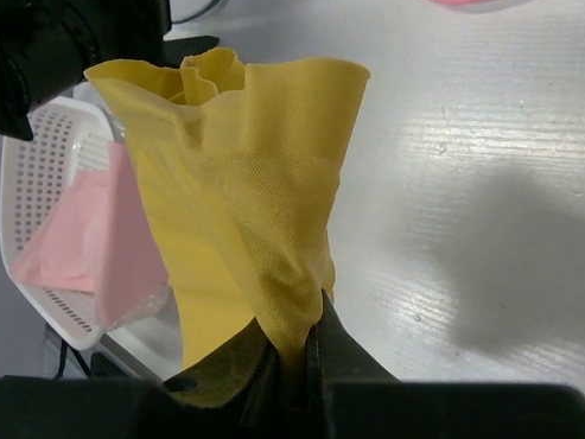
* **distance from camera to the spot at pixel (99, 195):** 60.2 cm
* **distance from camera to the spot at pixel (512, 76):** 25.1 cm
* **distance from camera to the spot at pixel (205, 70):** 15.3 cm
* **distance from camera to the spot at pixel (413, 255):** 29.3 cm
